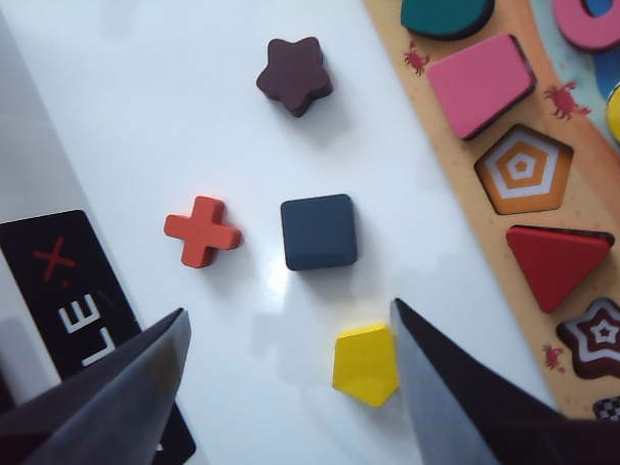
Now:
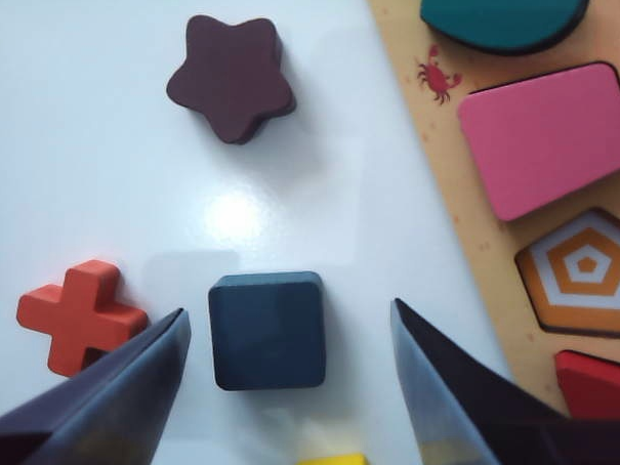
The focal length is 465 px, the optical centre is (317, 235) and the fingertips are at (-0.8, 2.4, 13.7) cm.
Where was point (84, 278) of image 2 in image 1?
[206, 201]
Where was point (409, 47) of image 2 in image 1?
[398, 44]
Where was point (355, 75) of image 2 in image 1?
[367, 66]
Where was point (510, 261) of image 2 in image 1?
[472, 170]
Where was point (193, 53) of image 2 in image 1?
[271, 61]
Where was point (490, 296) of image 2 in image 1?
[462, 197]
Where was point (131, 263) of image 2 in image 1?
[231, 199]
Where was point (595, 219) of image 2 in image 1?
[522, 134]
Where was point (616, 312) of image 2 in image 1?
[544, 196]
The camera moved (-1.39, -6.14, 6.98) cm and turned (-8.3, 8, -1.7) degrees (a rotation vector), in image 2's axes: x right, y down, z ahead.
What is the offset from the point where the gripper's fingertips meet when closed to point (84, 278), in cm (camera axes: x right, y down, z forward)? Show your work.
Match in image 1: (206, 201)
Lens distortion: small
With the camera's turn undone = (206, 201) rotated by (8.3, -8, 1.7) degrees = (133, 124)
Parallax in y = 124 - 278 = -154 px
Pixels from centre = 124 - 235 = -111 px
Depth = (focal length * move down - pixels from centre * move ahead) / parallax = (465 * (-6.14) - (-111) * 6.98) / (-154) = (-2855.1 - (-774.78)) / (-154) = -2080.32 / (-154) = 13.5 cm
Right of the camera = (x - centre x) * depth / focal length = (84 - 317) * 13.5 / 465 = -6.8 cm
Down from the camera = (y - centre y) * depth / focal length = (278 - 235) * 13.5 / 465 = 1.2 cm
From the fingertips = (right, down, depth) - fingertips = (-6.8, 1.2, 13.5) - (-0.8, 2.4, 13.7) = (-6.0, -1.2, -0.2) cm
Would the fingertips close on that exact spot? no
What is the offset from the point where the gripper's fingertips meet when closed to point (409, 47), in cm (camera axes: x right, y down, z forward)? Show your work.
Match in image 1: (398, 44)
Lens distortion: small
With the camera's turn undone = (398, 44) rotated by (8.3, -8, 1.7) degrees = (343, -35)
Parallax in y = -35 - 47 = -82 px
Pixels from centre = -35 - 235 = -270 px
Depth = (focal length * move down - pixels from centre * move ahead) / parallax = (465 * (-6.14) - (-270) * 6.98) / (-82) = (-2855.1 - (-1884.6)) / (-82) = -970.5 / (-82) = 11.8 cm
Right of the camera = (x - centre x) * depth / focal length = (409 - 317) * 11.8 / 465 = 2.3 cm
Down from the camera = (y - centre y) * depth / focal length = (47 - 235) * 11.8 / 465 = -4.8 cm
From the fingertips = (right, down, depth) - fingertips = (2.3, -4.8, 11.8) - (-0.8, 2.4, 13.7) = (3.1, -7.2, -1.9) cm
Would the fingertips close on that exact spot? no
